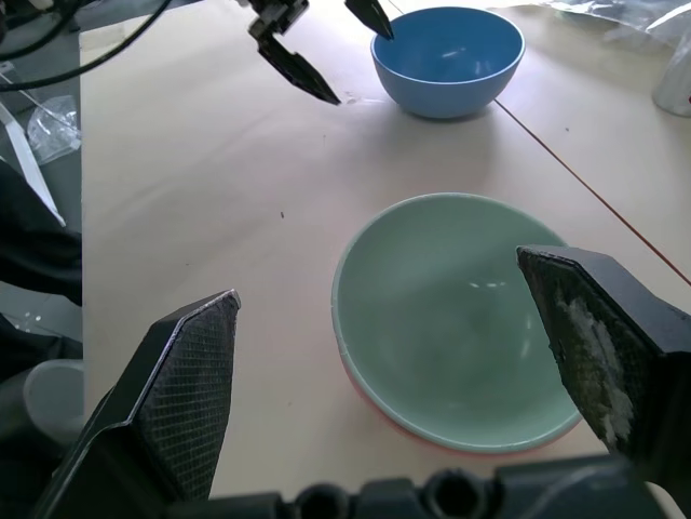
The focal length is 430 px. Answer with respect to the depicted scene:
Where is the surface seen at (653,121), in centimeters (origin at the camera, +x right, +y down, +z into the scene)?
(26.9, -11.8, 36.1)

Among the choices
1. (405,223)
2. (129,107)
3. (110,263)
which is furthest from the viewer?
(129,107)

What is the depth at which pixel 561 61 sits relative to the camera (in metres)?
0.42

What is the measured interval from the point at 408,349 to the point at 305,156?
8.34 inches

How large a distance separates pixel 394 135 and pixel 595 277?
1.078 feet

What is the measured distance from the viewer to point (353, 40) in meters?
0.48

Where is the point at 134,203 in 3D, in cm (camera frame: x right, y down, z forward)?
(-17.3, -4.7, 35.7)

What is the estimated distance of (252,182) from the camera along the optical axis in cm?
36.0

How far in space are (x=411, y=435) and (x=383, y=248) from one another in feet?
0.32

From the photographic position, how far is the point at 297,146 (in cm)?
38.3

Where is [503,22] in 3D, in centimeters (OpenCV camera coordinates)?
(14.3, -20.7, 36.9)

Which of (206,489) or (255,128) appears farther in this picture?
(255,128)

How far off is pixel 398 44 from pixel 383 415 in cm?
35.2

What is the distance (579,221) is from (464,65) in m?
0.20

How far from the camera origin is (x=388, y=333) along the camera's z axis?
227 mm

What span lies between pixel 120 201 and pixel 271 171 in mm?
131

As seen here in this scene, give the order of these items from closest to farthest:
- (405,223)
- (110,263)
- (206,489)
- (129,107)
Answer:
(206,489), (405,223), (110,263), (129,107)

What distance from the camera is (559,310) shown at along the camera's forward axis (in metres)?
0.08

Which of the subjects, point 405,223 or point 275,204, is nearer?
point 405,223

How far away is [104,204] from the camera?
0.36m

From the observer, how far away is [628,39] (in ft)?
1.43

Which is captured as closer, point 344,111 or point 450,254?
point 450,254

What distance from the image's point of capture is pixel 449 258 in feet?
0.77
